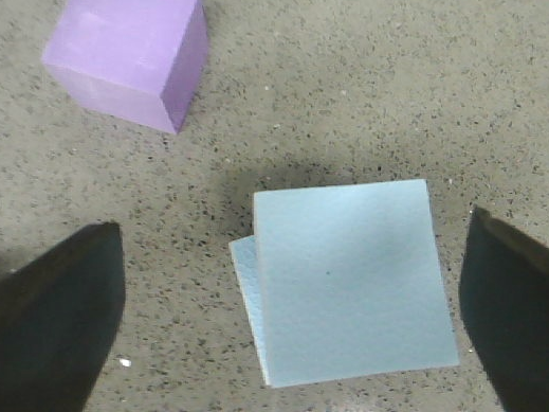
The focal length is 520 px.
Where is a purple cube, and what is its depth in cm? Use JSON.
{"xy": [126, 51], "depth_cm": 25.1}
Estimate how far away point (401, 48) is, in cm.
33.3
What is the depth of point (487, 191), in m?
0.307
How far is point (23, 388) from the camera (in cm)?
7.1
